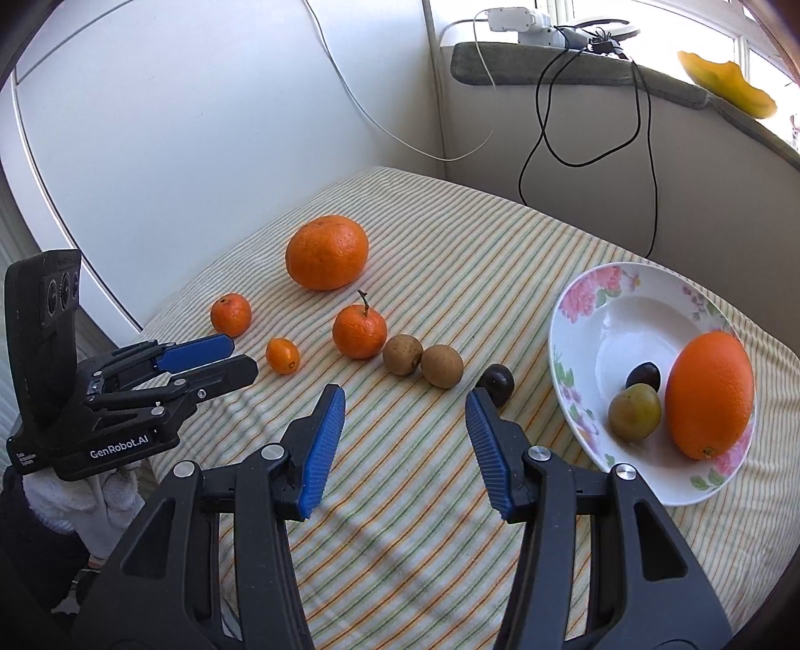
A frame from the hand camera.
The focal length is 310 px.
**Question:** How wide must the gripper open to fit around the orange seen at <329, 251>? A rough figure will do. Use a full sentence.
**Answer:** The orange seen at <329, 251> measures 7 cm across.

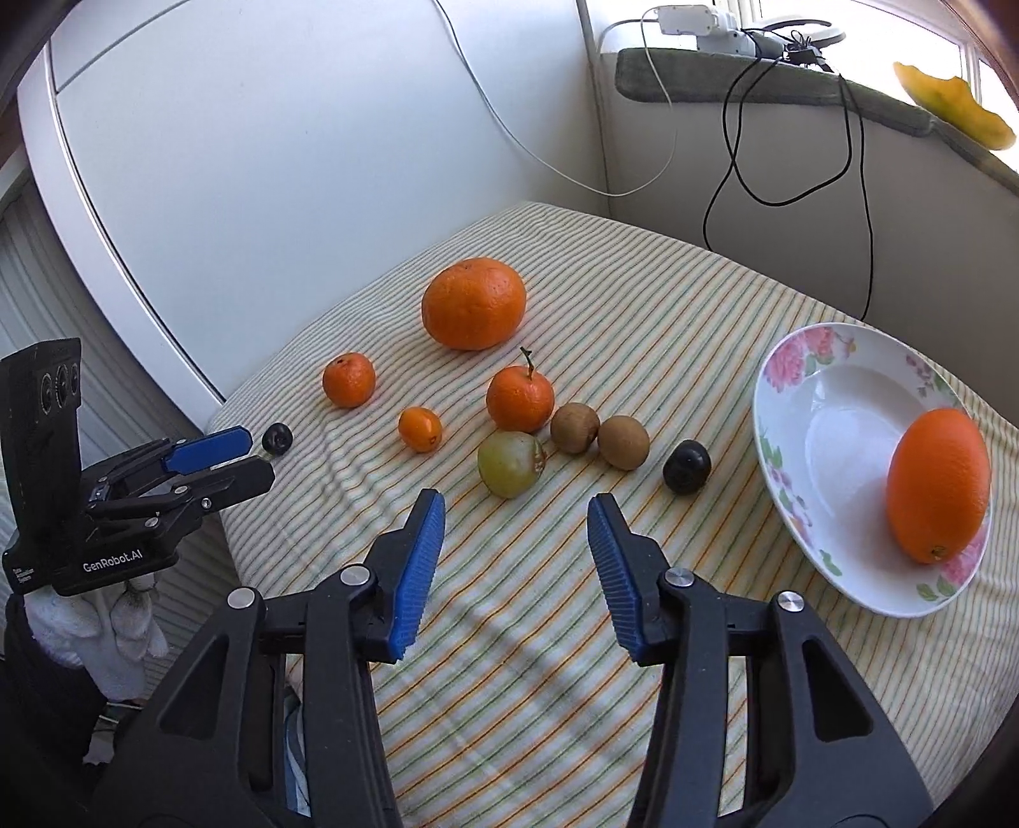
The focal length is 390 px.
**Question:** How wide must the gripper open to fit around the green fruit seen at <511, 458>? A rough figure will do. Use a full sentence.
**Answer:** The green fruit seen at <511, 458> measures 3 cm across.

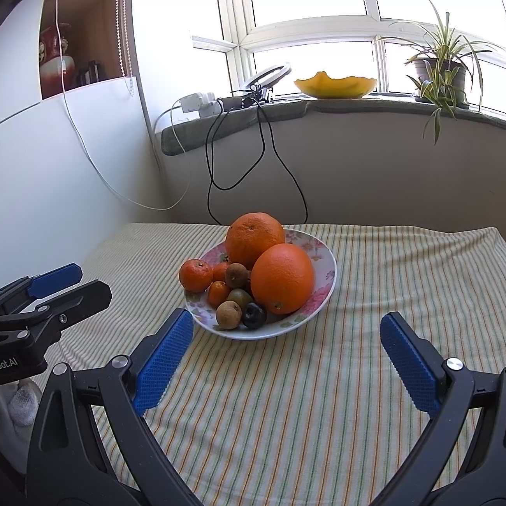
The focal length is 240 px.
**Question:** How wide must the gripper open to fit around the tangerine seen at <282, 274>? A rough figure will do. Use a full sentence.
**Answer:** The tangerine seen at <282, 274> measures 6 cm across.

